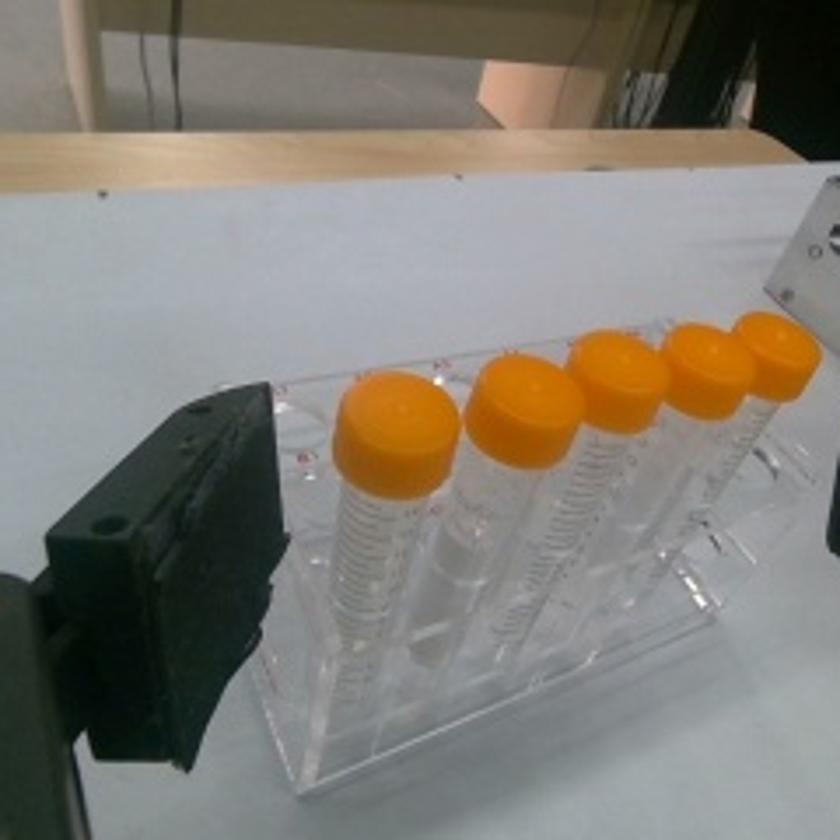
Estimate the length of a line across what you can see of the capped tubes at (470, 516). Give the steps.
Actual span: about 6.4 cm
Opposite edges: (409, 639), (549, 360)
Span in the image = sqrt((549 - 409)^2 + (639 - 360)^2) = 312 px
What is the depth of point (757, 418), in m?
0.180
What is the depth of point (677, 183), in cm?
52.9
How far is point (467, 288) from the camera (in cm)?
37.8
